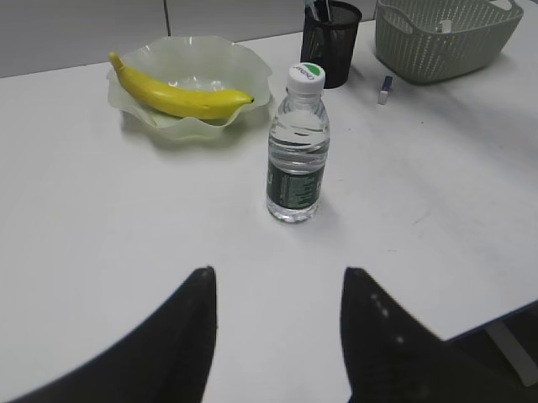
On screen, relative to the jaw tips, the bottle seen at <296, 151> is higher.
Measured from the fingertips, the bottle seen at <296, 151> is 266 mm away.
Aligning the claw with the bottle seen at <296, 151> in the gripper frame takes 21 mm right and 33 mm down.
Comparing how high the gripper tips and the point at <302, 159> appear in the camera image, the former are lower.
